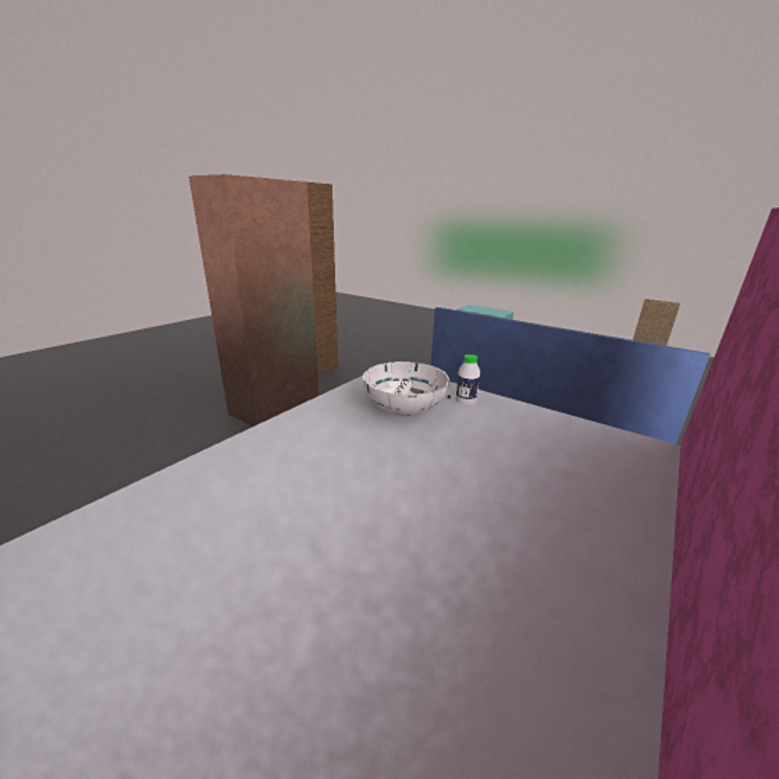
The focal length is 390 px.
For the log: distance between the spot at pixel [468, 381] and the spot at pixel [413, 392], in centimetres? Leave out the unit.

13.3

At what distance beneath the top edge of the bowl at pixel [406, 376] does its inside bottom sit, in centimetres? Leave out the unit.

7.8

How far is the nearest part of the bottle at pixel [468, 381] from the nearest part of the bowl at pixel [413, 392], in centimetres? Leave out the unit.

4.1

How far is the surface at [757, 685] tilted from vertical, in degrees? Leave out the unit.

0

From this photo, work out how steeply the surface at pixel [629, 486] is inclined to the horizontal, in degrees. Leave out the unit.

0

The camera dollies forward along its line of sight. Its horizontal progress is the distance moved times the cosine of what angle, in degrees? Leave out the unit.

24

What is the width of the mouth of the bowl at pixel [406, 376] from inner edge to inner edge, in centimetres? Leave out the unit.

18.8

